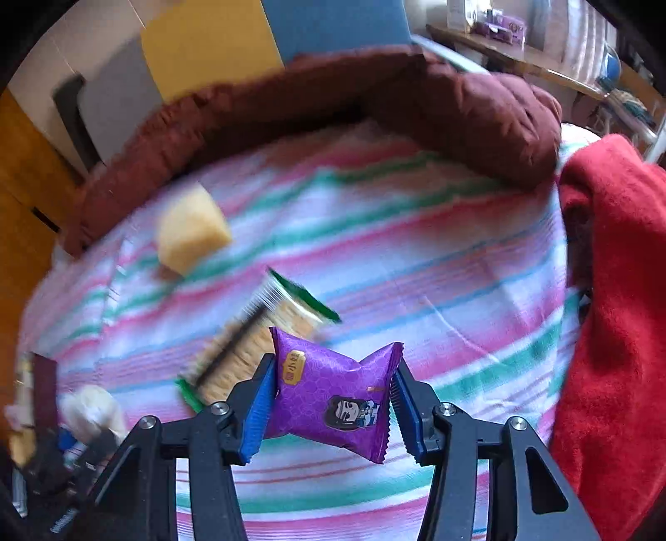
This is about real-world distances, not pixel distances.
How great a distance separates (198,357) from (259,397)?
89 millimetres

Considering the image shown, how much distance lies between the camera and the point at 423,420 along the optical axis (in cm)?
7.1

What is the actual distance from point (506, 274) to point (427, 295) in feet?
0.20

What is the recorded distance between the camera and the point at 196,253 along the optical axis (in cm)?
17.3

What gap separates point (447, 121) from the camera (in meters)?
0.14

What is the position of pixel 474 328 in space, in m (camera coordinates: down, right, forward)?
(0.024, 0.089, 0.142)

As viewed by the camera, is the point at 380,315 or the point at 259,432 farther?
the point at 380,315

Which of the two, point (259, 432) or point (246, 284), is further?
point (246, 284)

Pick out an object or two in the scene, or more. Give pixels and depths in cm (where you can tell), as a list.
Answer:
- red cloth (615, 291)
- sock (91, 409)
- maroon jacket (478, 112): 11.6 cm
- green-edged cracker packet (258, 341): 14.6 cm
- yellow sponge block (192, 232): 16.4 cm
- purple snack packet (333, 395): 9.4 cm

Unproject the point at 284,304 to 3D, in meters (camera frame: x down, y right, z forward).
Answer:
(0.008, -0.029, 0.153)

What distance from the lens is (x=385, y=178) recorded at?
0.20 metres

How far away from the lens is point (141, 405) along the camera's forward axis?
0.16 m

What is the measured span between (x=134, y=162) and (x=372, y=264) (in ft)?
1.03

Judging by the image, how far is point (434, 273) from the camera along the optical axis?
162 mm

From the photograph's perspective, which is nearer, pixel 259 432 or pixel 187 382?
pixel 259 432

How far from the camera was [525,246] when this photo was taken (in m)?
0.15

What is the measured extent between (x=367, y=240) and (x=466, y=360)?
10.6 centimetres

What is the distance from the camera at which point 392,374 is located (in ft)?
0.34
